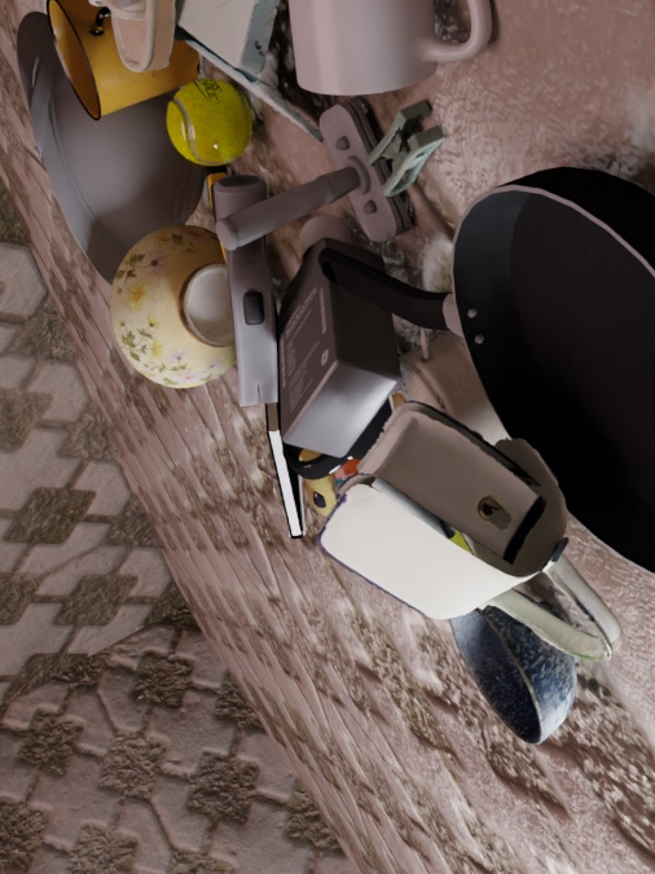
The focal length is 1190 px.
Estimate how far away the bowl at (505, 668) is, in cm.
82.7
